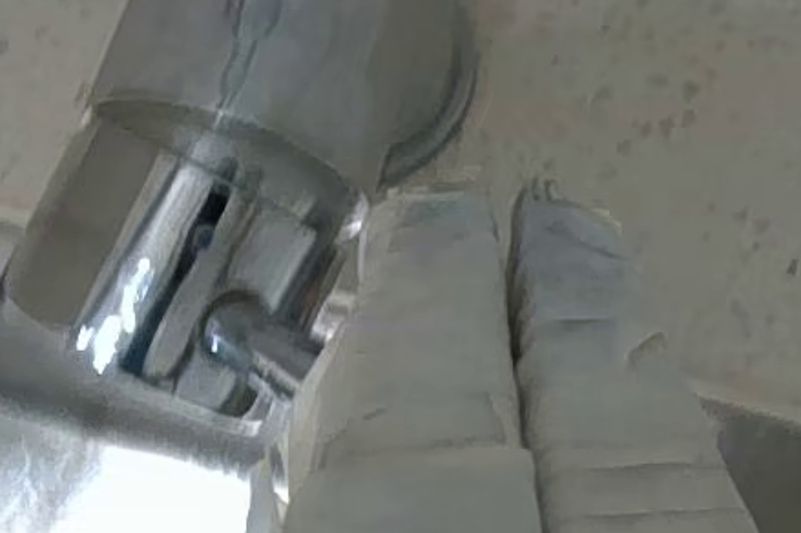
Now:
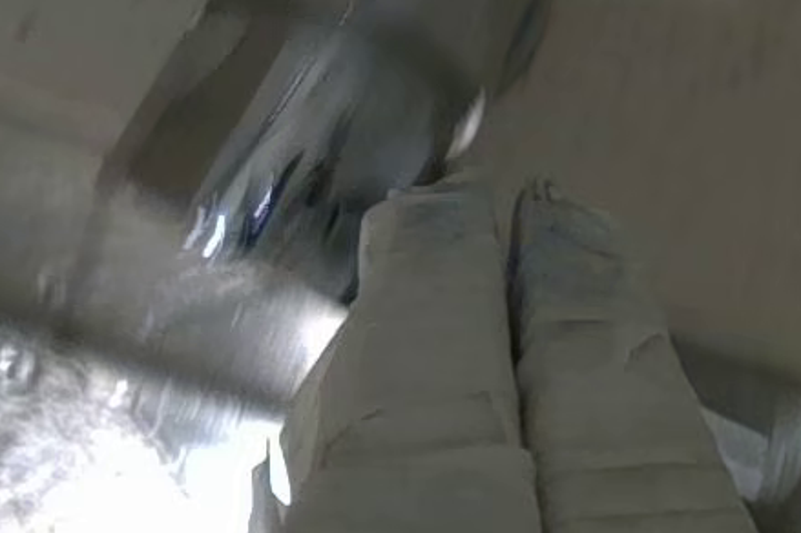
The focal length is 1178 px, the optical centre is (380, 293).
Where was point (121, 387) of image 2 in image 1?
[146, 462]
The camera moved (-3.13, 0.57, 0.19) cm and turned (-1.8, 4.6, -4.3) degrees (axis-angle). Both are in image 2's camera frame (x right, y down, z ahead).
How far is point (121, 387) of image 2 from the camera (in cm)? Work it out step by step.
In image 1: (146, 462)
Lens distortion: small
Without the rotation = (146, 462) rotated by (1.8, -4.6, 4.3) degrees = (36, 406)
Parallax in x = 36 - 121 = -85 px
Pixels from centre = 36 - 380 = -344 px
Depth = (focal length × move right - pixels from centre × move ahead) / parallax = (1178 × (-3.13) - (-344) × 0.19) / (-85) = (-3687.14 - (-65.36)) / (-85) = -3621.78 / (-85) = 42.6 cm
